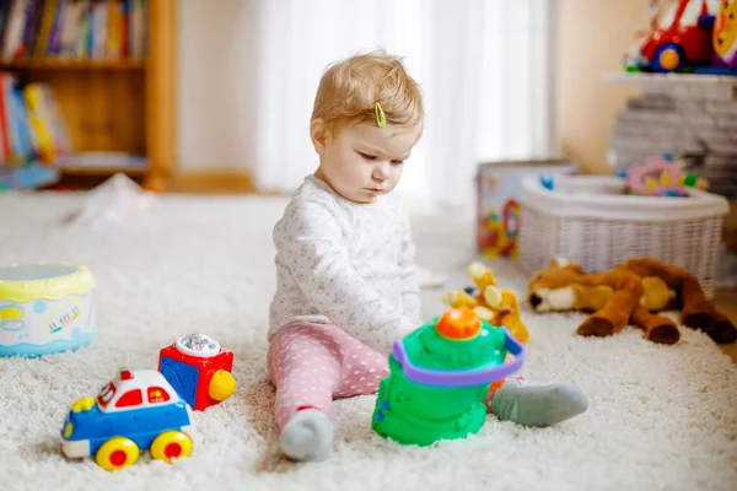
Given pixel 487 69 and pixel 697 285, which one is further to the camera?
pixel 487 69

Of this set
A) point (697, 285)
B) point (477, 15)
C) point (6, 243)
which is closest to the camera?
point (697, 285)

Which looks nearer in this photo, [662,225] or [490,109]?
[662,225]

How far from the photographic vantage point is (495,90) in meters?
2.98

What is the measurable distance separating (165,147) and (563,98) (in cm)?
149

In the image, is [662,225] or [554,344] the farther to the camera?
[662,225]

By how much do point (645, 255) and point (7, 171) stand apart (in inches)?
90.7

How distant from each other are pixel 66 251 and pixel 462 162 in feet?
4.71

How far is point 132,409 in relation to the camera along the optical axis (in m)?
0.94

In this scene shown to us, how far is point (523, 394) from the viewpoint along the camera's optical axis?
1.06 meters

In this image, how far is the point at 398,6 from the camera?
10.1 feet

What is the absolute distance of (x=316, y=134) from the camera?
46.5 inches

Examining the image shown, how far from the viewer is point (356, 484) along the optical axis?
0.89 metres

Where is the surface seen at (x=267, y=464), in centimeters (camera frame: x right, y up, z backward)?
(-12, -25, -94)

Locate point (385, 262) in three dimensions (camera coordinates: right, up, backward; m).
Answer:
(0.03, -0.03, -1.26)

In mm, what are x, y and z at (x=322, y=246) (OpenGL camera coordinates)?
(-62, -1, -1117)

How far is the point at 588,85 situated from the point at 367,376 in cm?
185

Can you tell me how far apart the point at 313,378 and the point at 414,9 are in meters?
2.28

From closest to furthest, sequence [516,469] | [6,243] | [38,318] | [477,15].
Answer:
[516,469] < [38,318] < [6,243] < [477,15]

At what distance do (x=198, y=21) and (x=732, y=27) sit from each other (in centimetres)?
232

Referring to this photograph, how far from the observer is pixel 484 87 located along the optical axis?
2.98 m

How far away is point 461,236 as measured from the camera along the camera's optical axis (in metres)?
2.44

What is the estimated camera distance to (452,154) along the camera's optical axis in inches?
117
